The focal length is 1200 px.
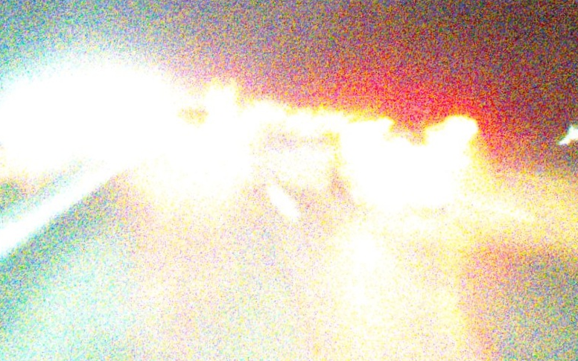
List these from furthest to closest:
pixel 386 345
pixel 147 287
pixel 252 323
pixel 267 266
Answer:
pixel 267 266, pixel 147 287, pixel 252 323, pixel 386 345

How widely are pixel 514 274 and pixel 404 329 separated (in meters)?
3.72

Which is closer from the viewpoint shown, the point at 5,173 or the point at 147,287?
the point at 147,287

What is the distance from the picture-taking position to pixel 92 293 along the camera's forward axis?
10.2m

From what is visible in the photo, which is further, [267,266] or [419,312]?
[267,266]

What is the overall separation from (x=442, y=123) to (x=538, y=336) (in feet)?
32.8

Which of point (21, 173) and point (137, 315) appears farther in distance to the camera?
point (21, 173)

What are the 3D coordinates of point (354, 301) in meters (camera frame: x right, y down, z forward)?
(0.53, 0.95, 10.01)

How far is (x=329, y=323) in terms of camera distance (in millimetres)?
8989

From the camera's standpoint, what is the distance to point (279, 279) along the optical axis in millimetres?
11258

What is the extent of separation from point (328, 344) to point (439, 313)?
1.52 meters

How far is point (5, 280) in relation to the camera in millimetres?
10744

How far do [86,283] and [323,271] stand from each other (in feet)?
8.39

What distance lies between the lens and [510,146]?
18.4 m

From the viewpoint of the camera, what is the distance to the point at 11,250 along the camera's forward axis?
1344 centimetres

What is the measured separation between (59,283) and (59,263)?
149 cm

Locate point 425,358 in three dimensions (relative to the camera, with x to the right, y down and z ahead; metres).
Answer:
(0.87, 1.08, 7.84)

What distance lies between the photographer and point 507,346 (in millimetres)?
8057

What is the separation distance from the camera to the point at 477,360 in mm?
7542

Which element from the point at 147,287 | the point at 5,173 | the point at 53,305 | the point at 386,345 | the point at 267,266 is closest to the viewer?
the point at 386,345

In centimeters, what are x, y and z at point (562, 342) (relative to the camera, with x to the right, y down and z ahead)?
(185, 104, 835)

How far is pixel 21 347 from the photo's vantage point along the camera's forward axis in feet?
25.8

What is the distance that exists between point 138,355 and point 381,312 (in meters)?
2.40
